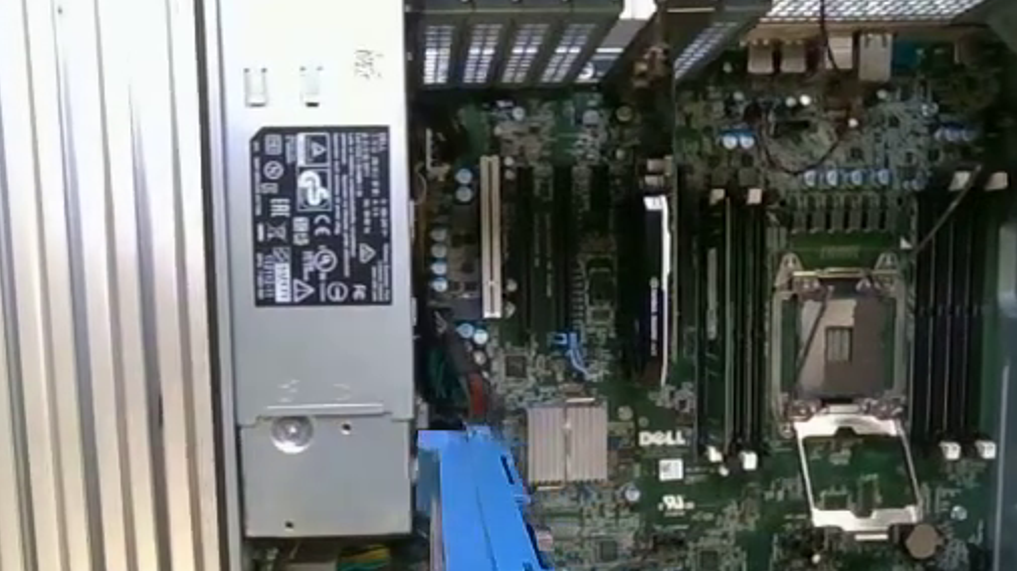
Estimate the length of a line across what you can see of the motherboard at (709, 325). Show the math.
Physical size ≈ 32.2 cm
Opposite edges: (428, 336), (991, 314)
Apparent size = √((991 - 428)² + (336 - 314)²) = 563 px
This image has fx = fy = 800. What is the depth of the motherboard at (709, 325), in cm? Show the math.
Depth = focal length × physical size / apparent size = 800 × 32.2 / 563 = 45.8 cm
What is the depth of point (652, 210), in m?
0.373
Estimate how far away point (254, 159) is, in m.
0.290
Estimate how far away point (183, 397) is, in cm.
47.9
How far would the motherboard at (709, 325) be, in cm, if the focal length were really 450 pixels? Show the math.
Depth = focal length × physical size / apparent size = 450 × 32.2 / 563 = 25.7 cm
